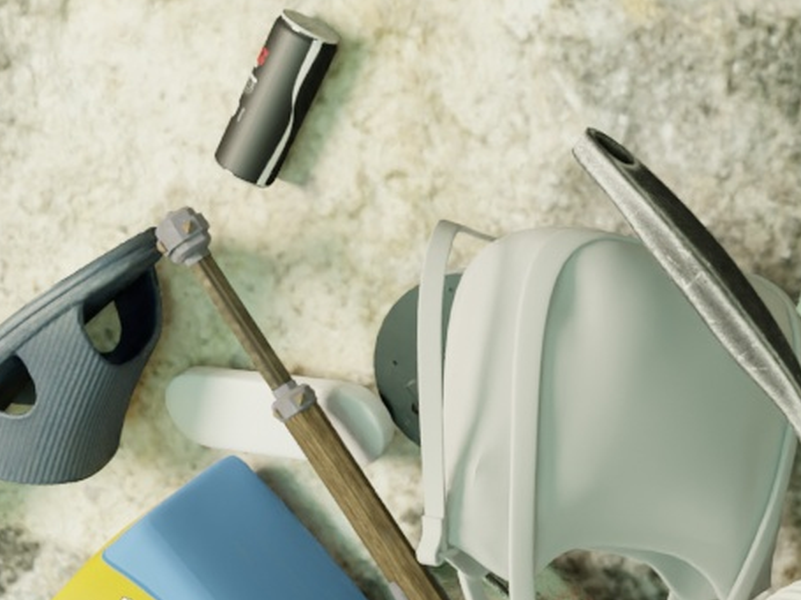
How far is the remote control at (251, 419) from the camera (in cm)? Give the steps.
Opposite edges: (166, 403), (395, 429)
Physical span across the view ≈ 11.7 cm
Apparent span = √((395 - 166)² + (429 - 403)²) = 230 px
Focal length ≈ 1620 px
Depth = focal length × physical span / apparent span = 1620 × 11.7 / 230 = 82.4 cm
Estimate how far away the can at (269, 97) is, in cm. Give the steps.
Opposite edges: (314, 18), (238, 178)
Physical span across the view ≈ 8.5 cm
Apparent span = √((314 - 238)² + (178 - 18)²) = 177 px
Depth = focal length × physical span / apparent span = 1620 × 8.5 / 177 = 77.8 cm
